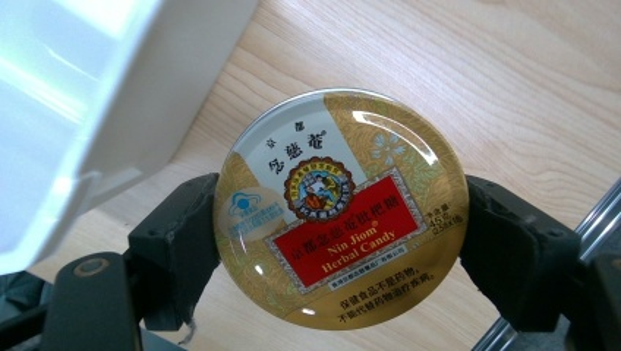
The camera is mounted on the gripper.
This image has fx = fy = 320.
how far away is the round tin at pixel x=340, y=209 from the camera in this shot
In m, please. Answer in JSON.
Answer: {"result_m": 0.081}
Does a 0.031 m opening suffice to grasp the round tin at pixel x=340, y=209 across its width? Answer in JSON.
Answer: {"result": false}
